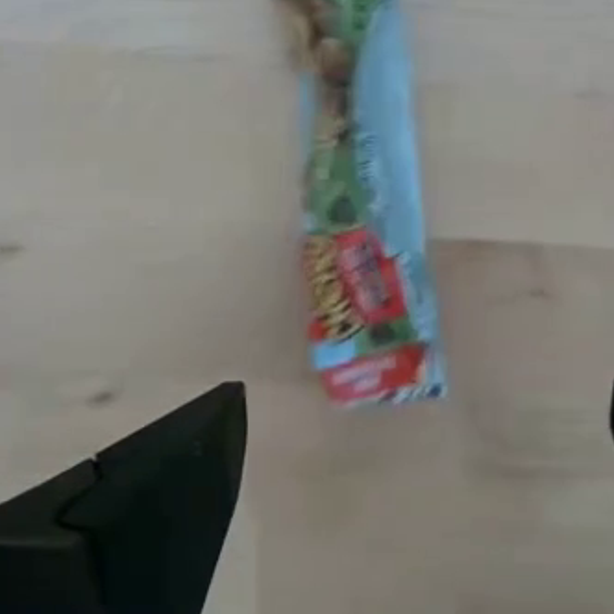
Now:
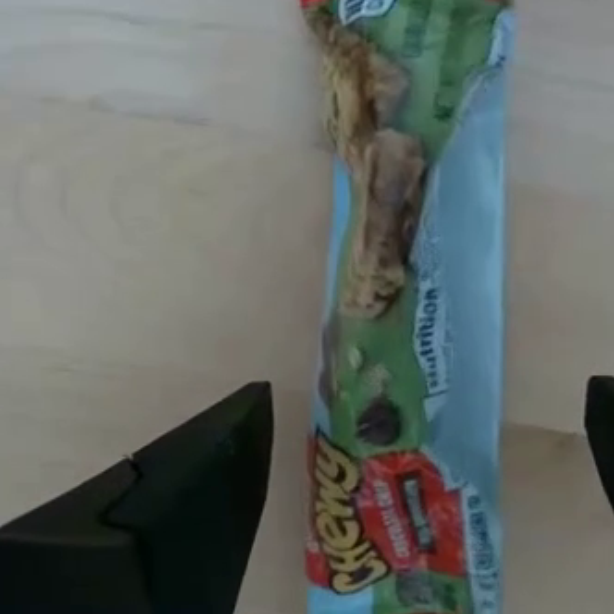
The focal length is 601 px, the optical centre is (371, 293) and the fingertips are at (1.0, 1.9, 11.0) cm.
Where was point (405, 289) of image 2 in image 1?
[350, 133]
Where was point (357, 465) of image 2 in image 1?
[331, 240]
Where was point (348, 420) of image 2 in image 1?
[324, 214]
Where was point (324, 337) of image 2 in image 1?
[304, 170]
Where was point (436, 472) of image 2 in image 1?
[381, 246]
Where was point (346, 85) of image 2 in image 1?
[300, 18]
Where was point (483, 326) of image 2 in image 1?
[404, 163]
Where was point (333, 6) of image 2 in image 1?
out of view
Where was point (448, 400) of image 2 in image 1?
[386, 211]
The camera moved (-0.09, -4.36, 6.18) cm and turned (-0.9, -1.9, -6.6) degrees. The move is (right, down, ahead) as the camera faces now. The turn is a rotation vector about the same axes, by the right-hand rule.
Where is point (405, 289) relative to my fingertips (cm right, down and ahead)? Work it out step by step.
Same point in image 1: (350, 133)
Lens distortion: small
Corrected for the turn = (350, 133) rotated by (0.9, 1.9, 6.6) degrees = (389, 123)
Parallax in y = 123 - 289 = -166 px
Pixels from centre = 123 - 293 = -170 px
Depth = (focal length * move down - pixels from centre * move ahead) / parallax = (601 * (-4.36) - (-170) * 6.18) / (-166) = (-2620.36 - (-1050.6)) / (-166) = -1569.76 / (-166) = 9.5 cm
Right of the camera = (x - centre x) * depth / focal length = (405 - 371) * 9.5 / 601 = 0.5 cm
Down from the camera = (y - centre y) * depth / focal length = (289 - 293) * 9.5 / 601 = -0.1 cm
From the fingertips = (right, down, depth) - fingertips = (0.5, -0.1, 9.5) - (1.0, 1.9, 11.0) = (-0.5, -2.0, -1.5) cm
Would the fingertips close on that exact spot? no
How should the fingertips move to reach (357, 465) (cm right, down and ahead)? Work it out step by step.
Same point in image 1: (331, 240)
Lens distortion: small
Corrected for the turn = (331, 240) rotated by (0.9, 1.9, 6.6) degrees = (358, 227)
Parallax in y = 227 - 465 = -238 px
Pixels from centre = 227 - 293 = -66 px
Depth = (focal length * move down - pixels from centre * move ahead) / parallax = (601 * (-4.36) - (-66) * 6.18) / (-238) = (-2620.36 - (-407.88)) / (-238) = -2212.48 / (-238) = 9.3 cm
Right of the camera = (x - centre x) * depth / focal length = (357 - 371) * 9.3 / 601 = -0.2 cm
Down from the camera = (y - centre y) * depth / focal length = (465 - 293) * 9.3 / 601 = 2.7 cm
From the fingertips = (right, down, depth) - fingertips = (-0.2, 2.7, 9.3) - (1.0, 1.9, 11.0) = (-1.2, 0.8, -1.7) cm
Would the fingertips close on that exact spot? yes
